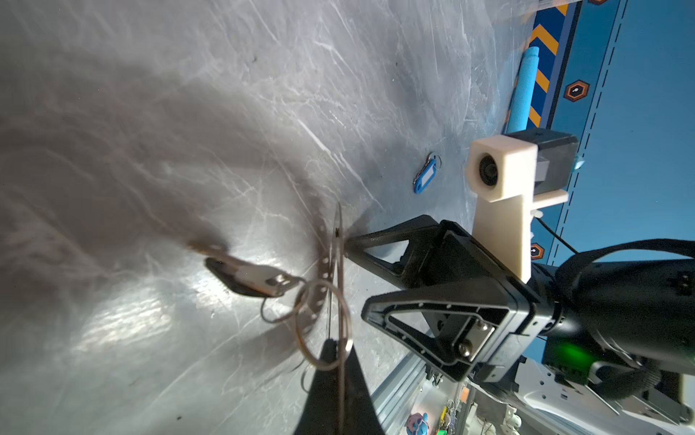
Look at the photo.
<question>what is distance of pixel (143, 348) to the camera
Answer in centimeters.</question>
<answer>10.5 cm</answer>
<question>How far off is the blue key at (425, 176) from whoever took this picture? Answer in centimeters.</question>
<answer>27.4 cm</answer>
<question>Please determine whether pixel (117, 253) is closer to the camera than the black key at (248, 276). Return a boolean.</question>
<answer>true</answer>
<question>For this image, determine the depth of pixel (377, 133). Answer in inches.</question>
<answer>7.8 in</answer>
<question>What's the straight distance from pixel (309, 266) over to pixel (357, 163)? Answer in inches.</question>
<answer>3.2 in</answer>
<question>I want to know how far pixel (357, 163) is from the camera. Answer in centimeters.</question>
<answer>18.8 cm</answer>
